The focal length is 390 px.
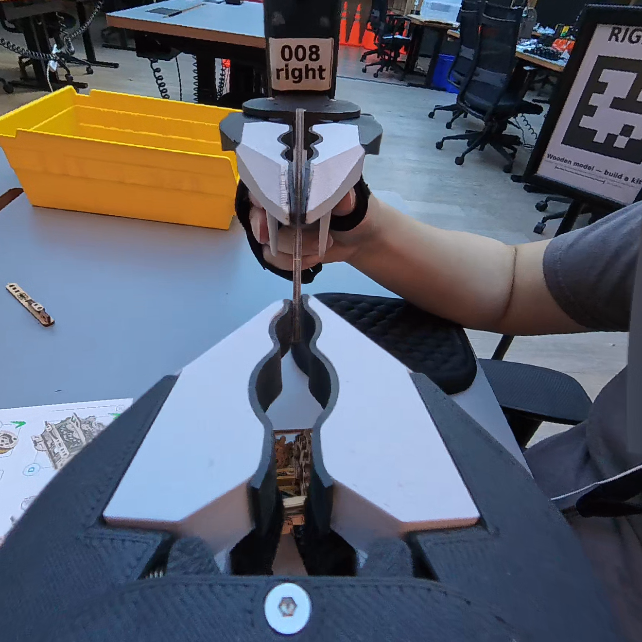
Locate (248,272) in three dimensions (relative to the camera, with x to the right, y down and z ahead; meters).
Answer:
(-0.090, -0.058, 0.476)

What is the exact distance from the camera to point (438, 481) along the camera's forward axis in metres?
0.070

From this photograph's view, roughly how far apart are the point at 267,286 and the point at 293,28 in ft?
0.863

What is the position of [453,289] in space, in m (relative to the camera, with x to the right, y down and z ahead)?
(0.131, -0.031, 0.402)

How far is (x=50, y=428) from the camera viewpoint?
28.1 cm

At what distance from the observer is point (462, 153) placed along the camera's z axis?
359.6 cm

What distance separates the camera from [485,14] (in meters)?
2.980

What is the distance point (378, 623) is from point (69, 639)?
0.038 metres

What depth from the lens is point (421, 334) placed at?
0.410 meters

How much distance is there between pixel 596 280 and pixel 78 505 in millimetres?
407

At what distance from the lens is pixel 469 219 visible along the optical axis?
2557 millimetres

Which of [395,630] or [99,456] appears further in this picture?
[99,456]

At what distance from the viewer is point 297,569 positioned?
240mm

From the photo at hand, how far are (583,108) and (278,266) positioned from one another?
32.99 inches

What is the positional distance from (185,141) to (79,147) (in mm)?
218

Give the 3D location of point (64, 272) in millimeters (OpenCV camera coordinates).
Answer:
(-285, -53, 420)

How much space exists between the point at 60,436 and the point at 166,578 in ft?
0.951

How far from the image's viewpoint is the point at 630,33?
2.345ft

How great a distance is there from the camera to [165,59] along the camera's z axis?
158.8cm
